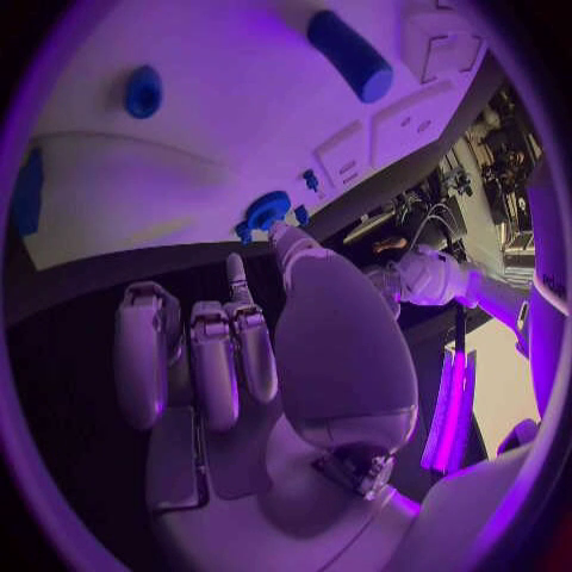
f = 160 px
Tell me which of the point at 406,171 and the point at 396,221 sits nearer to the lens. point at 406,171
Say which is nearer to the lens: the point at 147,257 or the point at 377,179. point at 147,257
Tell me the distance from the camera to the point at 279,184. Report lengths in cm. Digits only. 16.4
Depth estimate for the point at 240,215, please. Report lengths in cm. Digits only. 18.5
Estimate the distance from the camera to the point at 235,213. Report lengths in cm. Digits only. 17.7
